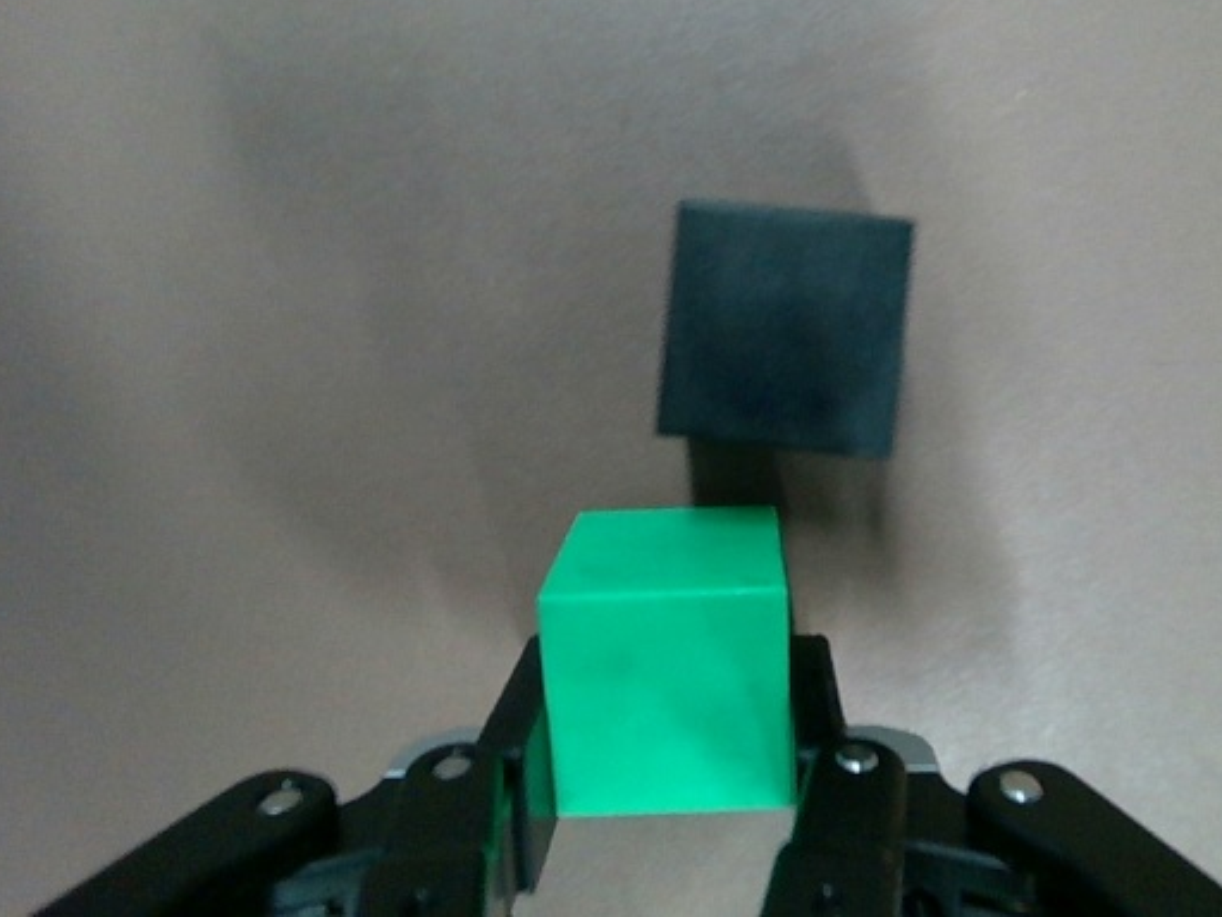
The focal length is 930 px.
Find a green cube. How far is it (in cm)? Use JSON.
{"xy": [667, 605], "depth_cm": 12.3}
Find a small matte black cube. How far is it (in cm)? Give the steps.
Pixel: (788, 297)
Endpoints: (669, 315), (902, 339)
Span in pixels = √((902 - 669)² + (339 - 315)²) = 234 px
Physical span ≈ 3.3 cm
Distance = focal length · physical span / span in pixels = 930 · 3.3 / 234 = 13.1 cm
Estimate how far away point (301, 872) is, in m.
0.103
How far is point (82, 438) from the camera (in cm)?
17.4
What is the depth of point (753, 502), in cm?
16.4
